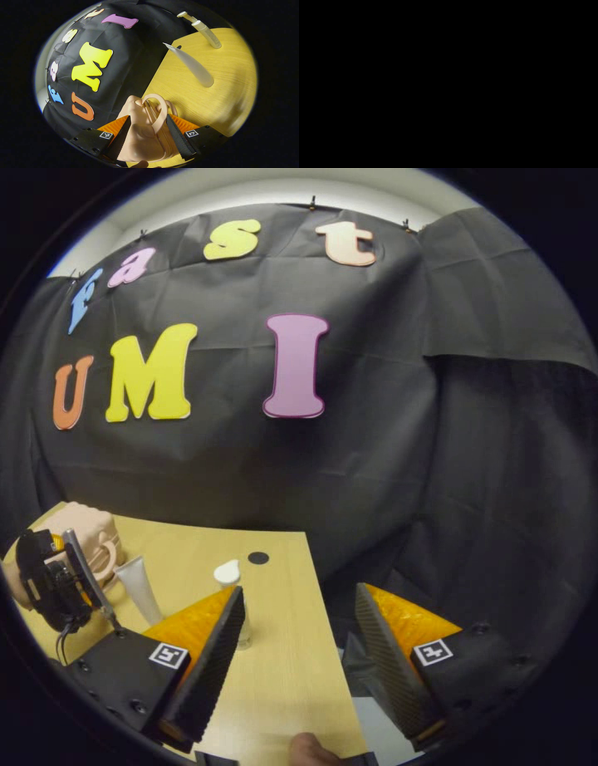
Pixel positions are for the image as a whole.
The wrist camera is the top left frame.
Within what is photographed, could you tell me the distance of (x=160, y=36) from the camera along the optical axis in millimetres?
470

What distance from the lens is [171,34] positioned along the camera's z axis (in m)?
0.462

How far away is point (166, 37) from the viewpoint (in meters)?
0.485

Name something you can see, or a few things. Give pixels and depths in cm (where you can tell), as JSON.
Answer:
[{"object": "wooden table", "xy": [221, 93]}, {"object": "peach-pink suitcase", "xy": [142, 140], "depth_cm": 10.3}, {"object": "white pump bottle", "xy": [205, 32]}, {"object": "white tube", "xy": [194, 66]}]

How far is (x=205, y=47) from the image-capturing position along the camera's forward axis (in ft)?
0.734

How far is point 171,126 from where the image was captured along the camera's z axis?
4.01 inches

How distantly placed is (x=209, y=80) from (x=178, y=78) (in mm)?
165

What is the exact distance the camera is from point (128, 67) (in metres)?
0.465

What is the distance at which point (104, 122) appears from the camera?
0.527 meters

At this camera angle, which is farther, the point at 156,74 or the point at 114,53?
the point at 156,74

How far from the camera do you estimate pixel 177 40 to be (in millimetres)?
468

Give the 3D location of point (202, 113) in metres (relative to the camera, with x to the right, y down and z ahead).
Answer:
(0.153, 0.090, 0.159)

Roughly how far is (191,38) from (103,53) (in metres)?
0.576

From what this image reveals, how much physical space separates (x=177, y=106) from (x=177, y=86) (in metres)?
0.098

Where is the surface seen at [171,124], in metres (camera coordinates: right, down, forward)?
(0.037, 0.074, 0.104)

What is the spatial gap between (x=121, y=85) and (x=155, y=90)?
9.06 inches

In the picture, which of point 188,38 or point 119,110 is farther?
point 119,110

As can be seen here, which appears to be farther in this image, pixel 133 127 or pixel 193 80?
pixel 193 80
